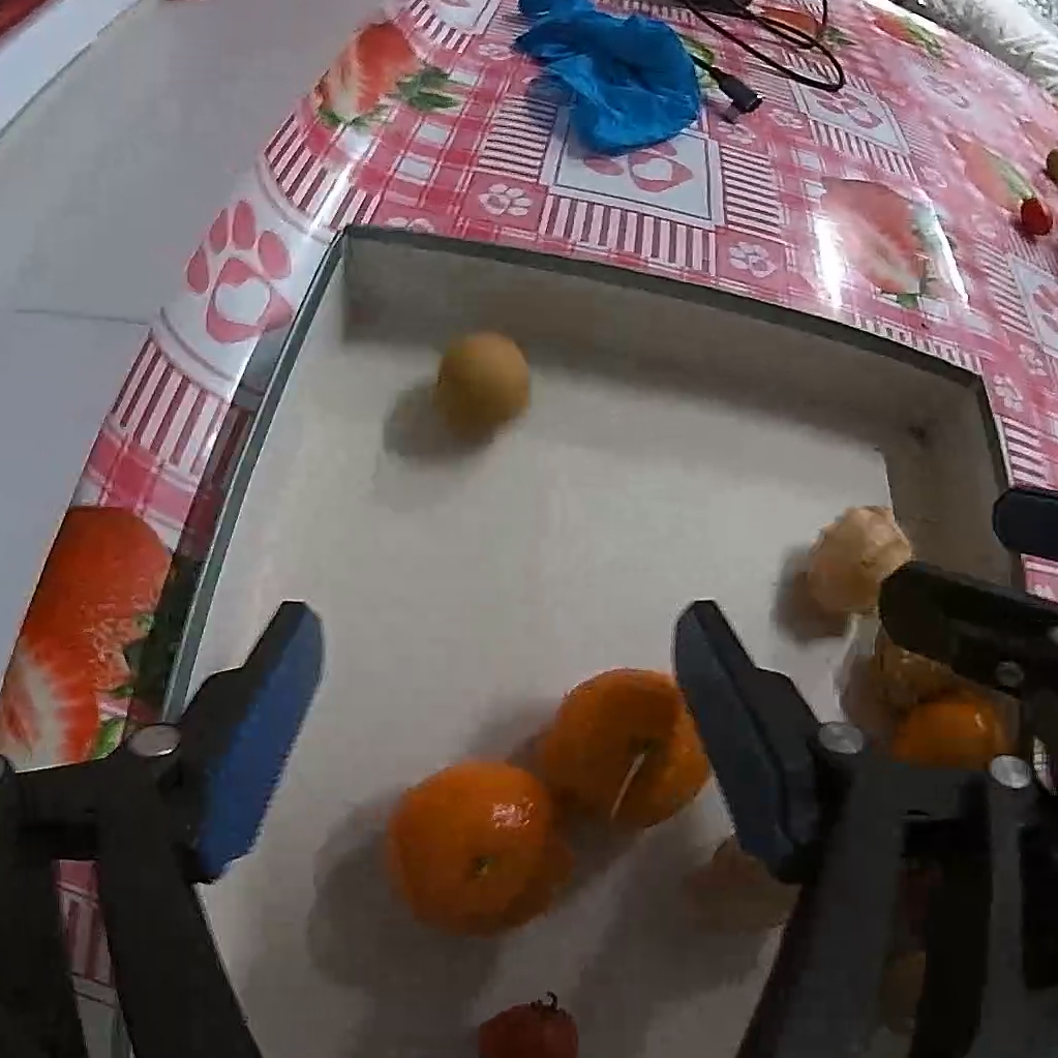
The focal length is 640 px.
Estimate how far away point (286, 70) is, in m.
1.201
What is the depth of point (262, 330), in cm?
18.2
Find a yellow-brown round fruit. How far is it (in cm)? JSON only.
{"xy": [480, 378], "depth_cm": 16.2}
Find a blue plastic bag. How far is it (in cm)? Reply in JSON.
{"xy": [615, 70], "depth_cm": 26.3}
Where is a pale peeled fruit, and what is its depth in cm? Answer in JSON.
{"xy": [854, 558], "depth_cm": 14.5}
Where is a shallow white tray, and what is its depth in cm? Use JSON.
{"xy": [615, 283], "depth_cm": 17.0}
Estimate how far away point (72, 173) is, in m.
1.013
